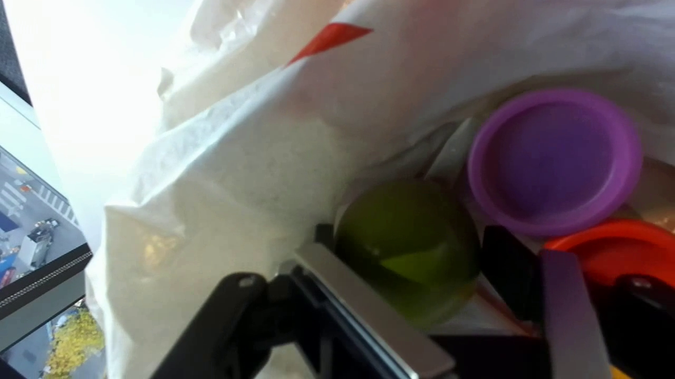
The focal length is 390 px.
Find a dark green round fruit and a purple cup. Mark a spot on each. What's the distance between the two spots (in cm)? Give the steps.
Dark green round fruit: at (406, 236), depth ≈ 14.0 cm
Purple cup: at (556, 153), depth ≈ 13.2 cm
Offset in the image plane ≈ 5.8 cm
Depth offset = 14.0 − 13.2 = 0.8 cm
Distance = √(offset in the image plane² + depth offset²) = √(5.8² + 0.8²) = 5.9 cm
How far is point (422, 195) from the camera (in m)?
0.15
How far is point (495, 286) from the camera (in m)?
0.16
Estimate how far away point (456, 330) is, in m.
0.18
